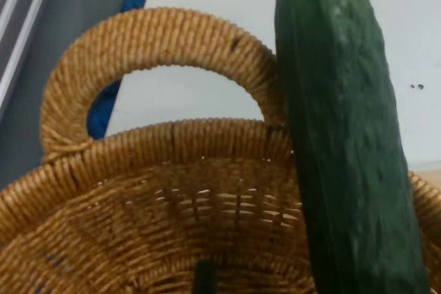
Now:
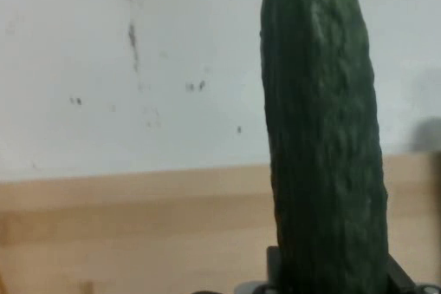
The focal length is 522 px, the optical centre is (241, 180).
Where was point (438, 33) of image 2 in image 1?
out of view
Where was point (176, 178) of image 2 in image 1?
out of view
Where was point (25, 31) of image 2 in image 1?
hidden
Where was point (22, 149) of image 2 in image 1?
hidden
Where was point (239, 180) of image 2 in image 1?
out of view
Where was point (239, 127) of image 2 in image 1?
out of view
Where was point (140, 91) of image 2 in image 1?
out of view
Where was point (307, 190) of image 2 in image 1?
moved
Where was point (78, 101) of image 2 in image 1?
[419, 87]
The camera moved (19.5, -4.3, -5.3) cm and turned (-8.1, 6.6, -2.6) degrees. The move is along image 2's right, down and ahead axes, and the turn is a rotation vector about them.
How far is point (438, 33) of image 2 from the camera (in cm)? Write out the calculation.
In image 1: out of view, so can't triangulate
Depth by eye: about 40.0 cm
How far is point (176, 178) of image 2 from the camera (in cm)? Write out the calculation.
In image 1: out of view, so can't triangulate
Depth by eye: about 34.3 cm
